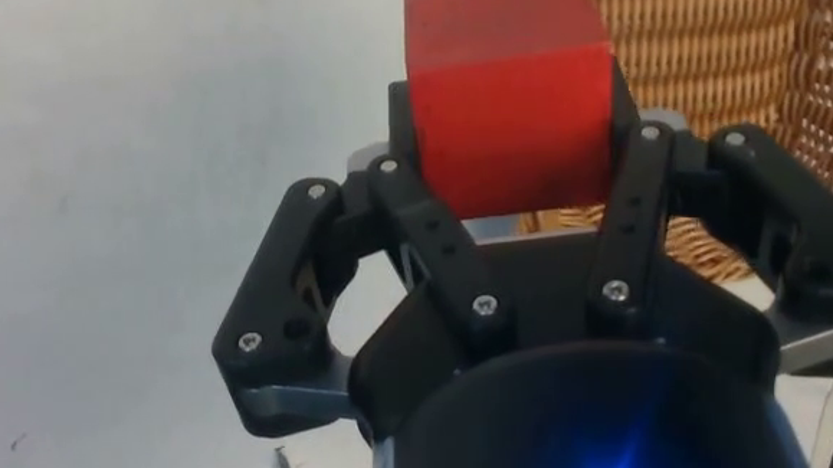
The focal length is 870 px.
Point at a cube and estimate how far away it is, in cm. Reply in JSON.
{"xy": [511, 88], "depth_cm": 18.2}
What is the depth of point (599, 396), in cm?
11.5
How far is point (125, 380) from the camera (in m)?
0.512
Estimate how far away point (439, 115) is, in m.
0.186
